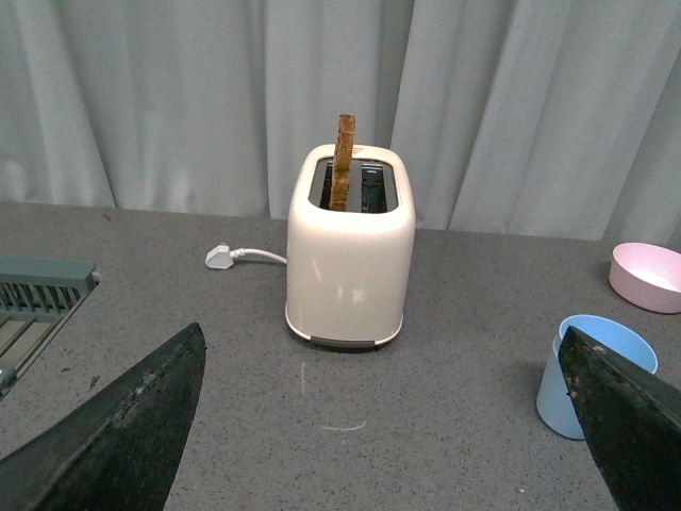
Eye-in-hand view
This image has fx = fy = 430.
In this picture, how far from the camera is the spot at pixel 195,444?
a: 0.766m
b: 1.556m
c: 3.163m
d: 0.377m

d

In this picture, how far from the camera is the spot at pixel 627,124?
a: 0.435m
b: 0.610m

b

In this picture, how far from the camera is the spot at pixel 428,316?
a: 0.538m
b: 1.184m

a

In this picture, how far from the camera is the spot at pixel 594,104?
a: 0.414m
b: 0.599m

b

